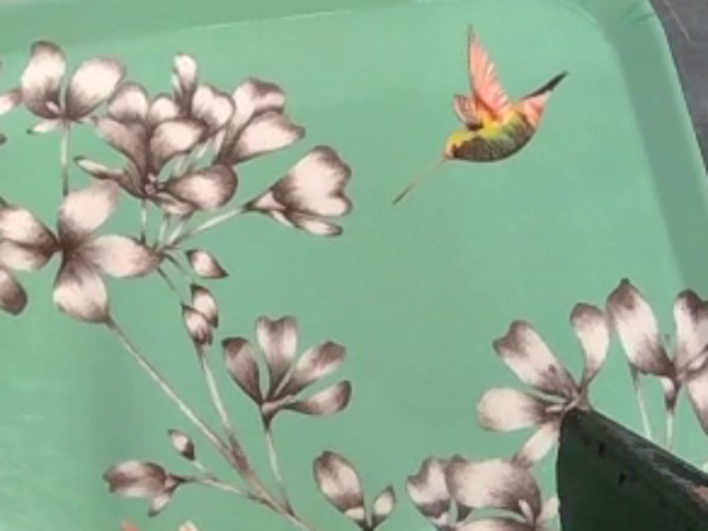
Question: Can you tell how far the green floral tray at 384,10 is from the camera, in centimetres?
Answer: 39.1

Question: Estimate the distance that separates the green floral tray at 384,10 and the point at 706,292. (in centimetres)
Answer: 15.3

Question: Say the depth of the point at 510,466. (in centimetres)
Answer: 35.4

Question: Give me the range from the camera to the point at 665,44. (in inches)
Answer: 15.4

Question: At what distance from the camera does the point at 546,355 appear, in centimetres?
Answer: 36.7

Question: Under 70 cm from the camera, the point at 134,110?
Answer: Yes

